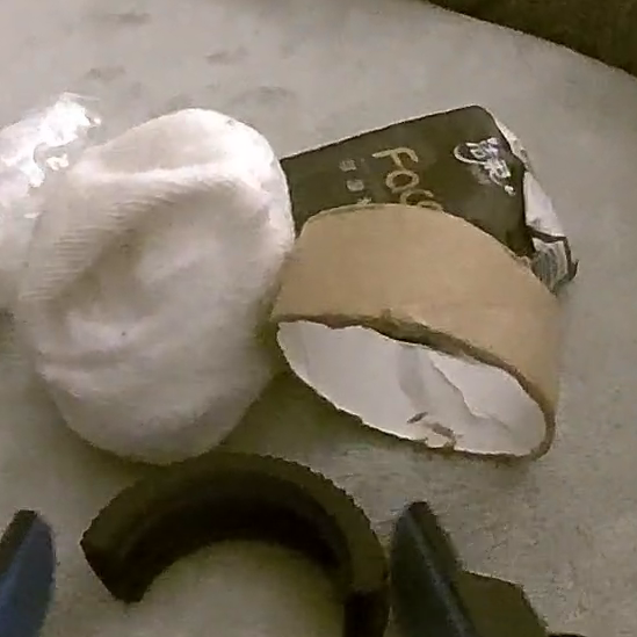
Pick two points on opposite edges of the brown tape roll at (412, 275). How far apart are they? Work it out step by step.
True size ≈ 4.8 cm
Opposite edges: (299, 237), (558, 368)
Size in the image = √((558 − 299)² + (368 − 237)²) = 290 px
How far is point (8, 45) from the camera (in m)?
0.329
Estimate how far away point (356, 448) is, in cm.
13.6
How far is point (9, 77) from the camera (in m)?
0.297
